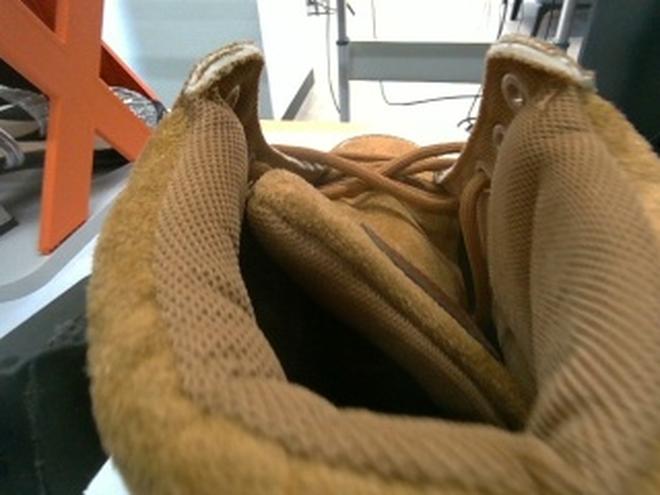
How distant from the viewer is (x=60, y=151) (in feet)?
0.885

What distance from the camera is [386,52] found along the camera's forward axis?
1623 mm

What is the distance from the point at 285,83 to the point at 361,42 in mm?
448

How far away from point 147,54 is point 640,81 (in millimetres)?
1688

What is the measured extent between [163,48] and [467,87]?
4.682ft

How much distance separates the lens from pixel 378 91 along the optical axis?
2232mm

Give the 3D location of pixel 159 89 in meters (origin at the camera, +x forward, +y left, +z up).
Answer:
(1.775, 0.669, 0.623)

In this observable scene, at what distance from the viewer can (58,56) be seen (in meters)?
0.261

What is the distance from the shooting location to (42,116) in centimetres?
40.0

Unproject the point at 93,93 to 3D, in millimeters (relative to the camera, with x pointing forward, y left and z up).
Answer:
(289, 151, 99)

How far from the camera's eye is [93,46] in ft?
0.941

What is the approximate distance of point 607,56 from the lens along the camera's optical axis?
1501 millimetres

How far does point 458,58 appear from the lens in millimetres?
1593

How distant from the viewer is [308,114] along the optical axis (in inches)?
83.07

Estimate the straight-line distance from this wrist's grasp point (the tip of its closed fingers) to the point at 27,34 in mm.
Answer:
246

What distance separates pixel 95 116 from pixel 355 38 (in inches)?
61.26

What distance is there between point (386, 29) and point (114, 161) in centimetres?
163.7

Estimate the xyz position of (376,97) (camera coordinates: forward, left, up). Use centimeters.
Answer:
(217.4, -22.8, 72.8)

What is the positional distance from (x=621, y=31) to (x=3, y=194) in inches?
67.72
